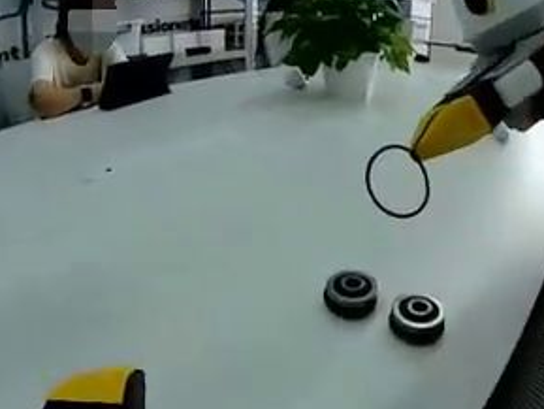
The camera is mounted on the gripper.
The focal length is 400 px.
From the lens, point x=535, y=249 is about 359mm away.
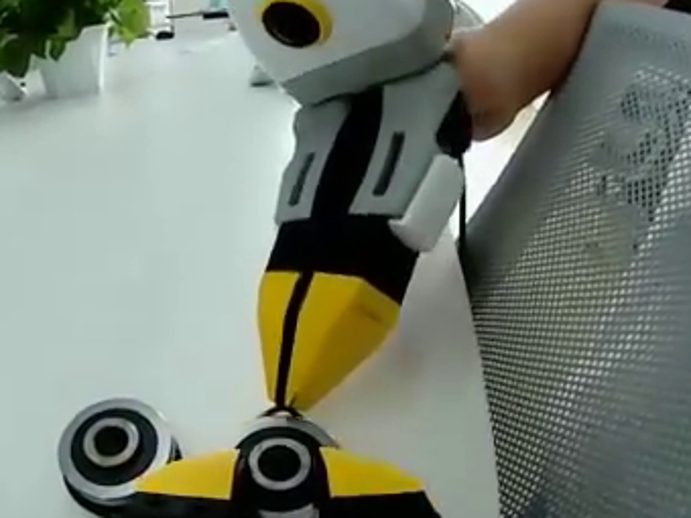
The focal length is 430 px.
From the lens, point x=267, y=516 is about 108mm away.
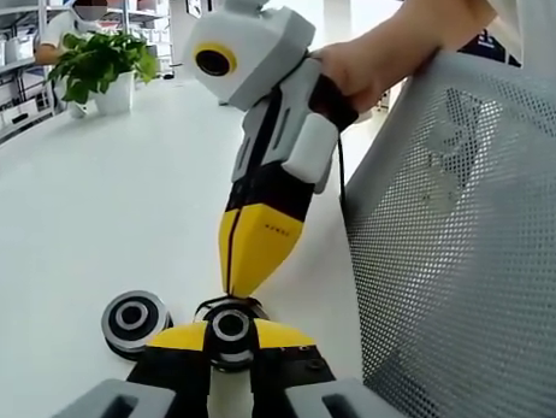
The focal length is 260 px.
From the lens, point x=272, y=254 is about 123mm away.
